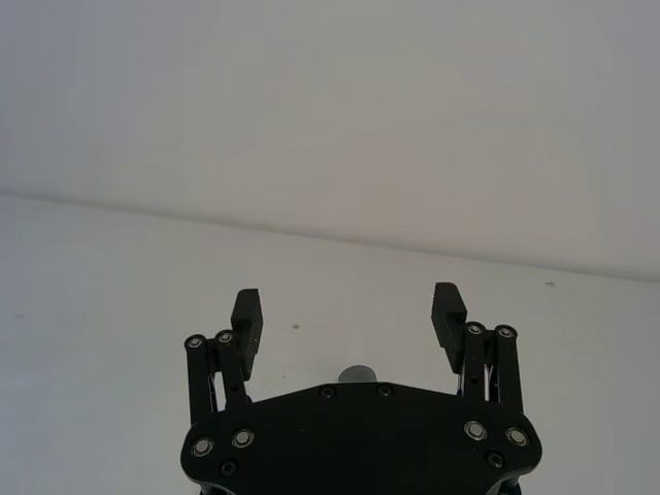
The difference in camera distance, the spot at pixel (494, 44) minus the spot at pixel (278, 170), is -11 centimeters.
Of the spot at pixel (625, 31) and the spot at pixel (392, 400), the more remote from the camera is the spot at pixel (625, 31).
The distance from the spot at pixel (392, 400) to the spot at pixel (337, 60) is 35 centimeters.
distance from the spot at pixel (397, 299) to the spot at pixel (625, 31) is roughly 29 centimeters
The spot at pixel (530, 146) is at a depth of 38 centimeters.
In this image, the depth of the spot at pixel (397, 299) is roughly 38 centimeters.
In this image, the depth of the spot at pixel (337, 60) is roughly 38 centimeters.
